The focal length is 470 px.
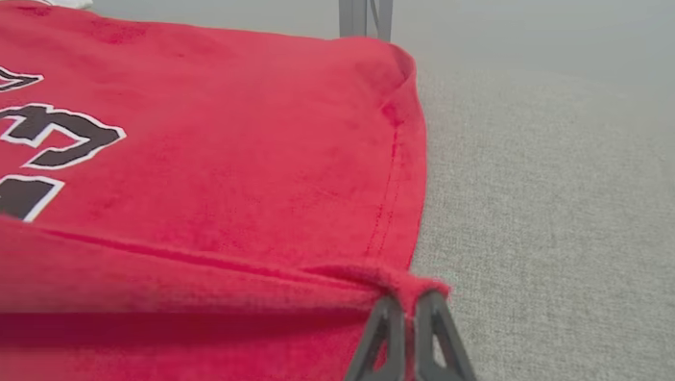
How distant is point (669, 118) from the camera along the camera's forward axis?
0.279 m

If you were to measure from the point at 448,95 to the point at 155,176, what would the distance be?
0.556 ft

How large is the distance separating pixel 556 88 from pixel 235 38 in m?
0.203

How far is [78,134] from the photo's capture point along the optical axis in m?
0.225

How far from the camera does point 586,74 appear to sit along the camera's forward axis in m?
0.613

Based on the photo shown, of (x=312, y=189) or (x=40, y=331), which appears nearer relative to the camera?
(x=40, y=331)

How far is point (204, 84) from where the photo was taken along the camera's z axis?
25.7cm

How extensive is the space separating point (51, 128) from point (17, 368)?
0.123 meters

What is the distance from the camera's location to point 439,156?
22.6 centimetres

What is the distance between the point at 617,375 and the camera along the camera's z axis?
13.2cm

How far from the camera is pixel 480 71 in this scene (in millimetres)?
328

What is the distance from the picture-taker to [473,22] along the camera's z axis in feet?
2.067

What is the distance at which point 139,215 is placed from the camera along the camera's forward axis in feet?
0.589

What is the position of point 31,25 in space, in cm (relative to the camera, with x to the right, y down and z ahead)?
(-17.7, -9.4, 31.7)

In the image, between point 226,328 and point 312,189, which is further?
point 312,189

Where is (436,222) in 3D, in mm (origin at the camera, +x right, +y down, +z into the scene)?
(39, 13, 187)

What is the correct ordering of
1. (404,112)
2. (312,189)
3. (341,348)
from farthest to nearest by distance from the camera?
(404,112) → (312,189) → (341,348)

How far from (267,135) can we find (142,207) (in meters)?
0.058

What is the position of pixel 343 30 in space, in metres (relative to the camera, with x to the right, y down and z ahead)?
(0.011, -0.212, 0.686)

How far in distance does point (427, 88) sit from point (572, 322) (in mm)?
180

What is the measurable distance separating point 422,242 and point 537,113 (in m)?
0.144

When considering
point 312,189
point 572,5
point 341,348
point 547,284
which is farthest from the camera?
point 572,5

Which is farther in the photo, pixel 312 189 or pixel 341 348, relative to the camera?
pixel 312 189
